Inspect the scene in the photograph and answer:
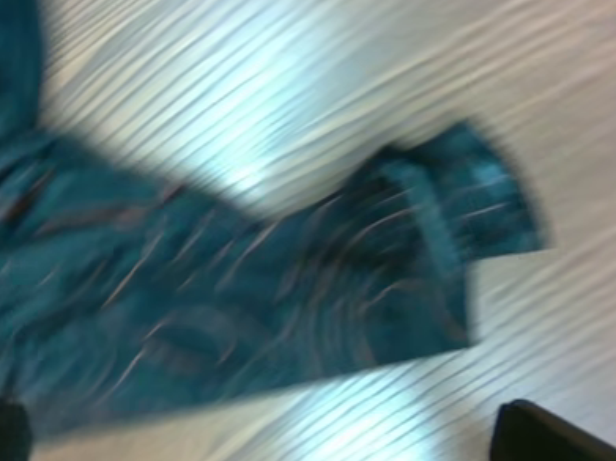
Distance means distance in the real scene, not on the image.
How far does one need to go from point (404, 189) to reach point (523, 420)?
0.27m

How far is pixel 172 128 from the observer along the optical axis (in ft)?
1.12

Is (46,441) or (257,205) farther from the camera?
(46,441)

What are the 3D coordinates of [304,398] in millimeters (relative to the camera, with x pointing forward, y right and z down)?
(376, -3, 124)

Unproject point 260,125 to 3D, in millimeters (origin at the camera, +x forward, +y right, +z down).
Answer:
(342, -32, -71)

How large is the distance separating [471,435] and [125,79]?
13.84 inches

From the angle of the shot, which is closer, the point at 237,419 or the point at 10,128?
the point at 10,128

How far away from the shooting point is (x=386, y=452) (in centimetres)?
38.3

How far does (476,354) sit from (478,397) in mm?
33

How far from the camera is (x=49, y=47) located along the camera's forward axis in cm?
33.2

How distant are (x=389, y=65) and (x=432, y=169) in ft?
0.24

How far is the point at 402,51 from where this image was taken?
334mm

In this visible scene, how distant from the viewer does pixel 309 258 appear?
1.171 feet

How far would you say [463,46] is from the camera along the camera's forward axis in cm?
33.4

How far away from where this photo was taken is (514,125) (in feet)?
1.12

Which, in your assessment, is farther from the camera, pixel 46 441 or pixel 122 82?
pixel 46 441

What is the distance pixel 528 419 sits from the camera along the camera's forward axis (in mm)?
86

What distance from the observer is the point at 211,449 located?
1.257 ft

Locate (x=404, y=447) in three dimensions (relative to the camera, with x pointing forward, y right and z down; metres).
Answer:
(0.382, 0.070, 0.161)

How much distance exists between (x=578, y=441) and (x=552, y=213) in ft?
1.00

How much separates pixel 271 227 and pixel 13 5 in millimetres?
230
